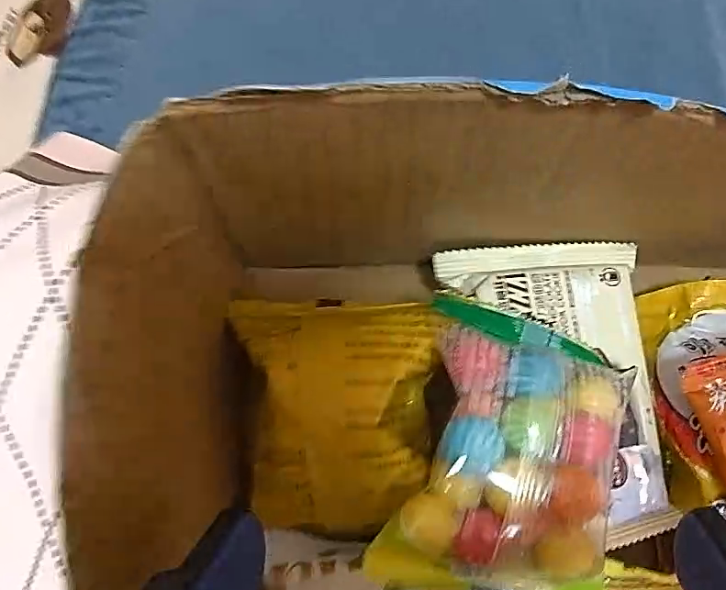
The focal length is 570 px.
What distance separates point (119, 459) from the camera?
120 millimetres

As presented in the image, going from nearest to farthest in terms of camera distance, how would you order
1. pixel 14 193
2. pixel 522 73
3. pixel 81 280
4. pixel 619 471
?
pixel 81 280, pixel 619 471, pixel 14 193, pixel 522 73

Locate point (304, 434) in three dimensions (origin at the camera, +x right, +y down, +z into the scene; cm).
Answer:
(-1.8, 4.1, 16.6)

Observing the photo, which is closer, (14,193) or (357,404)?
(357,404)

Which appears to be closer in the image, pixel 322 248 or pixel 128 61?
pixel 322 248

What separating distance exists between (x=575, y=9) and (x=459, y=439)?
0.67m

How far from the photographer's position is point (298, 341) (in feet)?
0.57

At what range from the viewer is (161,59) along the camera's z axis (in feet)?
2.25

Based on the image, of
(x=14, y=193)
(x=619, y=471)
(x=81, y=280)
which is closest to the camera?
(x=81, y=280)

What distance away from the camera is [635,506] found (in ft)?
0.53

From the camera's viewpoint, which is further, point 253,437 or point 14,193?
point 14,193

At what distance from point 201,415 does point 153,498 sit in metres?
0.04

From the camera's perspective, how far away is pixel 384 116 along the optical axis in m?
0.13

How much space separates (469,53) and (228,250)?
52.2 cm

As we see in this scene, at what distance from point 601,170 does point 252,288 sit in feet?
0.43

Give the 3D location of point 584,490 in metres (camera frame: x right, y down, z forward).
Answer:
(0.060, 0.054, 0.142)

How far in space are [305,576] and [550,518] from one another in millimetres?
78

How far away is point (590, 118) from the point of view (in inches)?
5.10

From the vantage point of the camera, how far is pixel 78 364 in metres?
0.11

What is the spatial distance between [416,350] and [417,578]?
6.7 centimetres

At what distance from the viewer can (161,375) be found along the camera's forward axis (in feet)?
0.47

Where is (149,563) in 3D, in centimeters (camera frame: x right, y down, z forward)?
(-5.6, 6.4, 12.3)

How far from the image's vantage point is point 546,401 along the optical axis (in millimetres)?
150
